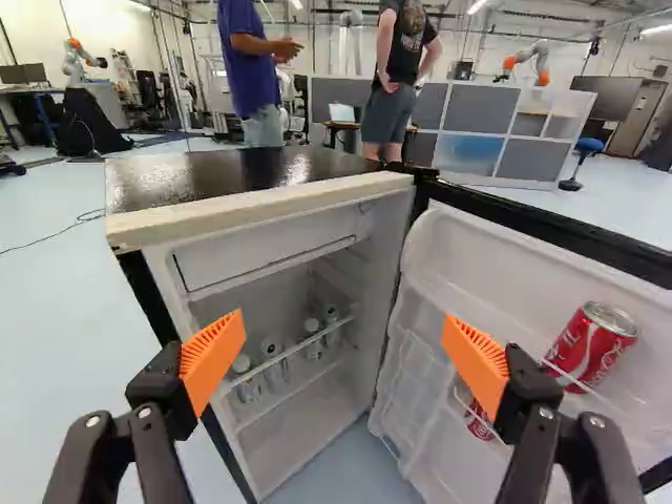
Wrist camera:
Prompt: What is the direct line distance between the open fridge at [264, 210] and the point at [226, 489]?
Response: about 75.2 centimeters

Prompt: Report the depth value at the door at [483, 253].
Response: about 39.3 centimeters

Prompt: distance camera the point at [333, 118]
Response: about 286.4 centimeters

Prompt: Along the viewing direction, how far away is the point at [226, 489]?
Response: about 63.0 centimeters

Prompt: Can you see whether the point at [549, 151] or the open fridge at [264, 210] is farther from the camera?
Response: the point at [549, 151]

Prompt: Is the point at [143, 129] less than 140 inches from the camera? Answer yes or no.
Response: no

